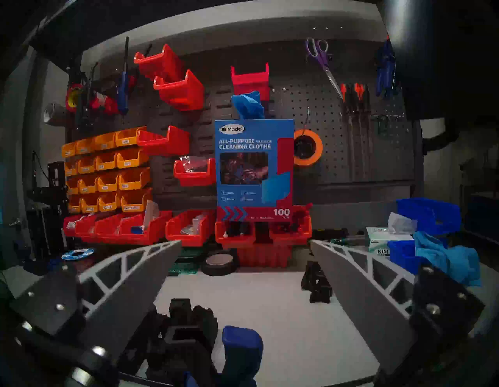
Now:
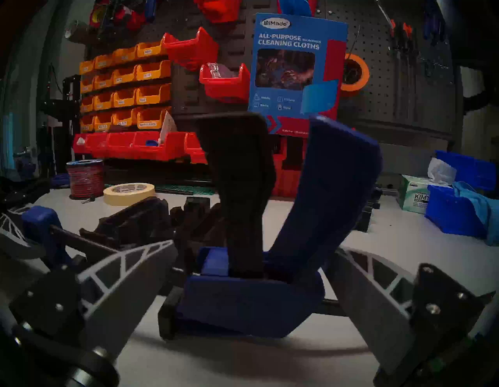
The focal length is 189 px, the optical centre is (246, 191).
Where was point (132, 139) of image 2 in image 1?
[118, 226]
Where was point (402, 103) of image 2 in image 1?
[357, 164]
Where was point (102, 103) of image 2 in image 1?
[87, 187]
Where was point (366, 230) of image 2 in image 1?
[328, 301]
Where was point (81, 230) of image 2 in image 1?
hidden
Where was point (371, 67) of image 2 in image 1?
[325, 136]
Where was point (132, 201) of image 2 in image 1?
hidden
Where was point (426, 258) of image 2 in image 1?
hidden
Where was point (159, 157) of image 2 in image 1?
[144, 242]
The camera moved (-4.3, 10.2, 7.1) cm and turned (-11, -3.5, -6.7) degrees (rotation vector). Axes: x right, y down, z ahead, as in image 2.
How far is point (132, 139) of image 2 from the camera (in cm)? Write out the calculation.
Same point in image 1: (118, 226)
Lens distortion: too large to triangulate
Estimated depth ≈ 49.5 cm
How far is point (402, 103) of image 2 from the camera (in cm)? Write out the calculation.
Same point in image 1: (357, 164)
Lens distortion: too large to triangulate
Estimated depth ≈ 46.7 cm
